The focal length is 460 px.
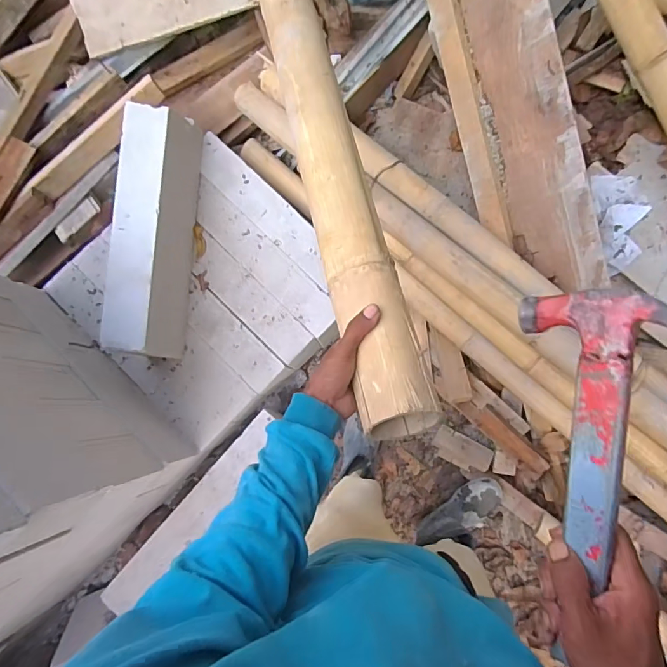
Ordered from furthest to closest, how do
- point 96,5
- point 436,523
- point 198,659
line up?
1. point 96,5
2. point 436,523
3. point 198,659

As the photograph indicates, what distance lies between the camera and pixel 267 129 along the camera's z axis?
127.2 centimetres

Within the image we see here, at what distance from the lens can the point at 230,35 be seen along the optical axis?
1363 millimetres

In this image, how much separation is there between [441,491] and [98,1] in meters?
1.54

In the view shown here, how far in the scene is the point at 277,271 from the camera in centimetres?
117.0

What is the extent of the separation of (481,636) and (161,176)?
1.01 metres

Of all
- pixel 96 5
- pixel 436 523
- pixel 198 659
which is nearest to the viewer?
pixel 198 659

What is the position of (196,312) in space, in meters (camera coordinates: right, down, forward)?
(-0.342, -0.049, 1.166)

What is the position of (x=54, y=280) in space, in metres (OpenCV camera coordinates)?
(-0.705, -0.129, 1.189)

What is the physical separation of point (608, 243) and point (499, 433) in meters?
0.58

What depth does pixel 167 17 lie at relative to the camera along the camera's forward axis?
1.22 metres

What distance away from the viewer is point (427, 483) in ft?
4.13

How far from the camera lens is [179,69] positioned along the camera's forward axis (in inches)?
52.92

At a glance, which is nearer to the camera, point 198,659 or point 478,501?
point 198,659

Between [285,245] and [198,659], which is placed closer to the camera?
[198,659]

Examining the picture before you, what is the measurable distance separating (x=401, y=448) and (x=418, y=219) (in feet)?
2.04

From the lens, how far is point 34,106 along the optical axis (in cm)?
124.1

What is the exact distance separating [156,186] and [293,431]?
30.47 inches

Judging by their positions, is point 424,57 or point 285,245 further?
point 424,57

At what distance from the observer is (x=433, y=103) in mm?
1374

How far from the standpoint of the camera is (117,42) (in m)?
1.22

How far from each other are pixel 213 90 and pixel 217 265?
20.68 inches

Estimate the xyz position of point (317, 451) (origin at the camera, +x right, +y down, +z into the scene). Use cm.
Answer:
(-1.5, 12.1, 45.9)
